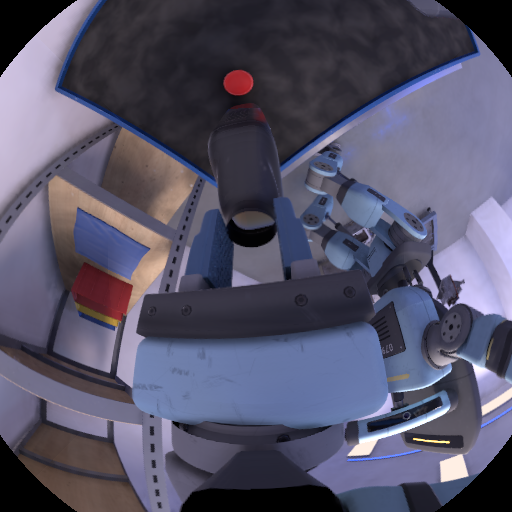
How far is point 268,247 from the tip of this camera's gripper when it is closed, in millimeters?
1819

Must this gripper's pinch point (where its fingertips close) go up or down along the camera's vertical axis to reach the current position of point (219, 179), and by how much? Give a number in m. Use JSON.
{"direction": "up", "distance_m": 0.032}

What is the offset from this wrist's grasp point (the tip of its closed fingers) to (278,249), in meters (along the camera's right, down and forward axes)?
(0.240, -0.046, 1.844)

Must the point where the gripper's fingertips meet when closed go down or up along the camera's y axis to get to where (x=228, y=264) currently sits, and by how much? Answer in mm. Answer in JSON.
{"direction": "down", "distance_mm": 28}

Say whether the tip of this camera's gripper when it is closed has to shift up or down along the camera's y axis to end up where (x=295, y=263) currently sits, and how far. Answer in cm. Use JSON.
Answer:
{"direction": "down", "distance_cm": 2.5}

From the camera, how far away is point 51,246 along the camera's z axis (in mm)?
423

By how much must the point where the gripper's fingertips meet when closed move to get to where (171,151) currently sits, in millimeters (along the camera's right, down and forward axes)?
(-134, -148, 123)

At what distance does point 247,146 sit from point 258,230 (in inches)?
4.03

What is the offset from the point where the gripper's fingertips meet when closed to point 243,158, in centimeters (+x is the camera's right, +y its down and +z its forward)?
(-0.5, -4.5, -1.2)

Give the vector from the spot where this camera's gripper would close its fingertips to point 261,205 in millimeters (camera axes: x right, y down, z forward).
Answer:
(7, -10, -12)

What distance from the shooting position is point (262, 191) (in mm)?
122

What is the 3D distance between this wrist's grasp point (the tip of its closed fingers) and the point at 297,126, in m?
0.218

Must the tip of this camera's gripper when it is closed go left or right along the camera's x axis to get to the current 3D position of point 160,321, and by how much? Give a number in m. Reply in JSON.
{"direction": "left", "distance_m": 0.035}

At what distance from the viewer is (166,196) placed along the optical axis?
80.6cm

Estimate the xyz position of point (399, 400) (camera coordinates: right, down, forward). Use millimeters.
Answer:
(444, 447, 336)

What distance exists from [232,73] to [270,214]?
0.211m

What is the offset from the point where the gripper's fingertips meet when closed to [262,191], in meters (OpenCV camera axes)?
(0.008, -0.021, -0.008)

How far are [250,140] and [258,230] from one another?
0.105 m

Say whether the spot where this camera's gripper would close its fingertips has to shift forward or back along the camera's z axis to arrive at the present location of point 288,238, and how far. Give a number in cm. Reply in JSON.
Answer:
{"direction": "back", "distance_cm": 4.1}

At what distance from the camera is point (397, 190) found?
52.71 inches
